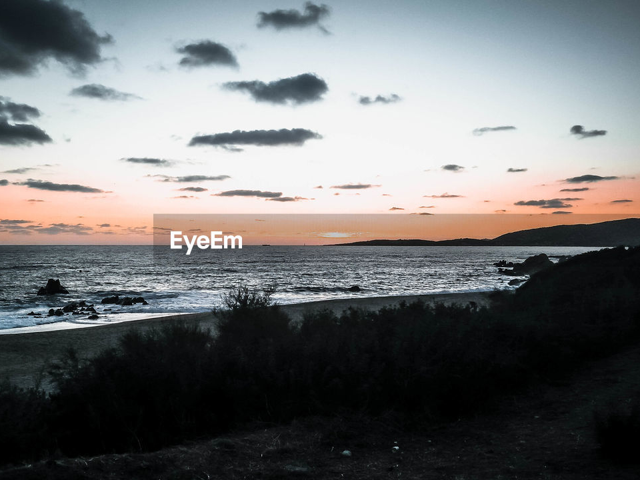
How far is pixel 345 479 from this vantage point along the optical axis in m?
4.96

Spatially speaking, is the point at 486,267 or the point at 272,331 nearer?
the point at 272,331

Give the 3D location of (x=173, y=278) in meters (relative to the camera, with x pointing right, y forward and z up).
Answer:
(-17.85, 53.01, -4.72)

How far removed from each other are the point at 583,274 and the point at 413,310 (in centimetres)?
1329

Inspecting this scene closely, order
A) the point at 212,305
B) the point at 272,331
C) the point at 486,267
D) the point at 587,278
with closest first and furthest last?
the point at 272,331 < the point at 587,278 < the point at 212,305 < the point at 486,267

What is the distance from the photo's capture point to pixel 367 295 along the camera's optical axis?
3555 cm

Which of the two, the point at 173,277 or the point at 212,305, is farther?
the point at 173,277

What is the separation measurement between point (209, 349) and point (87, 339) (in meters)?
10.4

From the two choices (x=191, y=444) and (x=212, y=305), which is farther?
(x=212, y=305)

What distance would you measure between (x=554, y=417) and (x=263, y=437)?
441cm

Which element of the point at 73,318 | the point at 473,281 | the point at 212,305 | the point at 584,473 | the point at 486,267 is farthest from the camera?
the point at 486,267

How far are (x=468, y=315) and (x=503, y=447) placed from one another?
5.11 meters

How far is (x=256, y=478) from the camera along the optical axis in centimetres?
484

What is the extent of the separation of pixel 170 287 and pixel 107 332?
86.1 ft

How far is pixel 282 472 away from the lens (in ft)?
16.5

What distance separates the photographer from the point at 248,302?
1129cm

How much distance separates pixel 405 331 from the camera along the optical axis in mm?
8498

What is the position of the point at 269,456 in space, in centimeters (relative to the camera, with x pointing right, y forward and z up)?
(-62, 544, -266)

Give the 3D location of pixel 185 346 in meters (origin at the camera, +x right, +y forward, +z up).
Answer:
(-2.37, 7.66, -1.88)

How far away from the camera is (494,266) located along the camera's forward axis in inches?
3254

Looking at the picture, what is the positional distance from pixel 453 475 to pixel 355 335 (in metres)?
3.76

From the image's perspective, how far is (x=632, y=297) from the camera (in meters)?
13.1

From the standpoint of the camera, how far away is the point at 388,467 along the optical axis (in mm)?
5346
